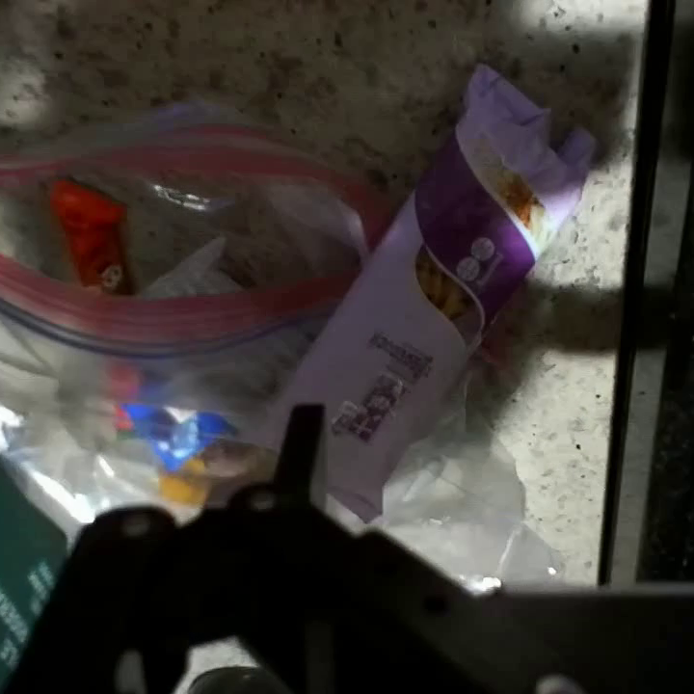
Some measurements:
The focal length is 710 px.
(1) Using screen coordinates where y increases downward, is the dy needed to move a cursor from the purple-wrapped bar to the red-orange wrapper negative or positive?
Solution: Negative
(2) If someone viewed this photo upside down, would the purple-wrapped bar look higher than the red-orange wrapper to them?
Solution: Yes
(3) In a mirror-image copy of this photo, is the red-orange wrapper to the right or left of the purple-wrapped bar?
Solution: Right
(4) If this photo were mirrored by mistake, on which side of the purple-wrapped bar would the red-orange wrapper appear, right or left?
Solution: Right
